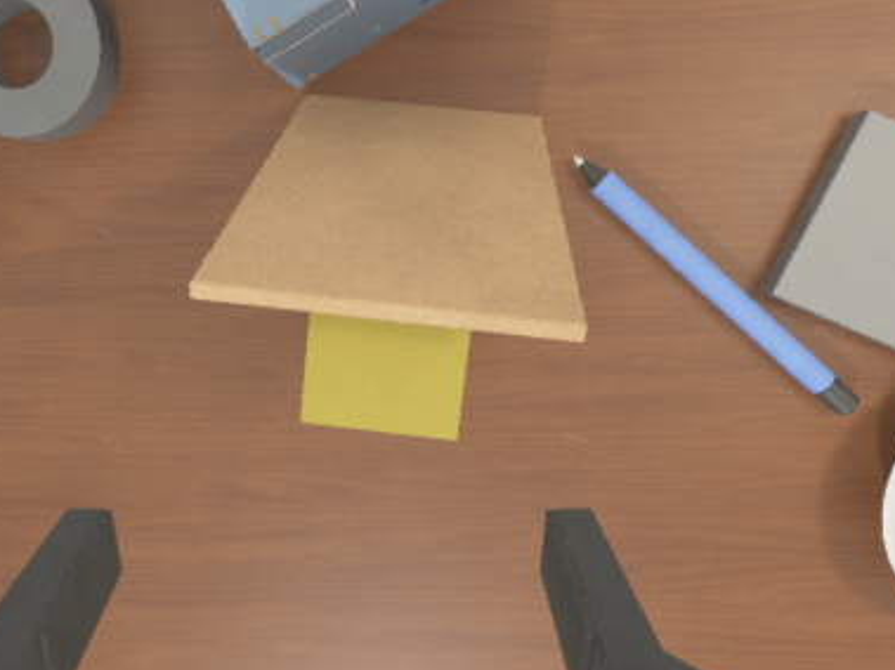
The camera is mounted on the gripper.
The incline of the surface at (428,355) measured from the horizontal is 0 degrees.
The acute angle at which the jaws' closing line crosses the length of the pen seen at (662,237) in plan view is 41 degrees.
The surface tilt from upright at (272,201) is 24 degrees.
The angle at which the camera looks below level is 80 degrees.
